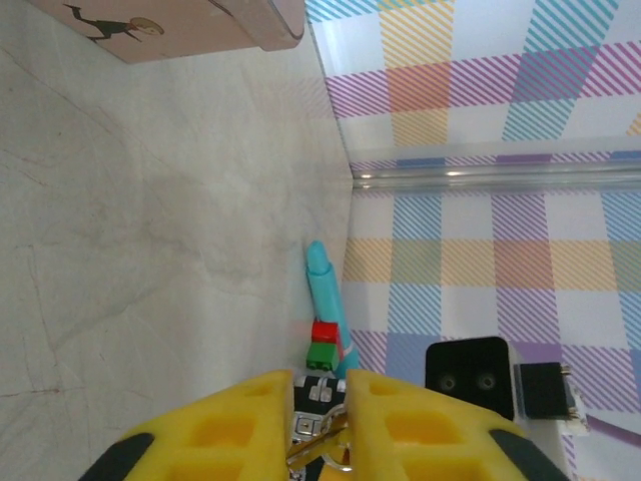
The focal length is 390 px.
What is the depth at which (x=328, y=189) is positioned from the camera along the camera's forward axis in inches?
22.25

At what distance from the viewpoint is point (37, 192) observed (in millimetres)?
145

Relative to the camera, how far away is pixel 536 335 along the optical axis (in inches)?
24.03

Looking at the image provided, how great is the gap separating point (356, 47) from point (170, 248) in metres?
0.42

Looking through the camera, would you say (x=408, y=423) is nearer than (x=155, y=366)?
Yes

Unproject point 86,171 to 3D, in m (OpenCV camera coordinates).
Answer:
(-0.097, -0.030, 0.166)

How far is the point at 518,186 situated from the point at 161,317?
0.69 metres

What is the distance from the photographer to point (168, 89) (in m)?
0.22

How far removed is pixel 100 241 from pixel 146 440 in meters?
0.14

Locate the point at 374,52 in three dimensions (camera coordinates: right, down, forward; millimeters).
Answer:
(80, -255, 527)

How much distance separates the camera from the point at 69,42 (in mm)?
157

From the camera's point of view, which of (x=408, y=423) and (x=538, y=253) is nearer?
(x=408, y=423)

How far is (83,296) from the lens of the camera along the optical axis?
0.17 m

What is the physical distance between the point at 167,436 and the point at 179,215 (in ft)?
0.60

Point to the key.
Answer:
(318, 436)

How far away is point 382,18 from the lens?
48.0 centimetres

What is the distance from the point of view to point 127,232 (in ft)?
0.62

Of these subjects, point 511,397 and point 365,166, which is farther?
point 365,166
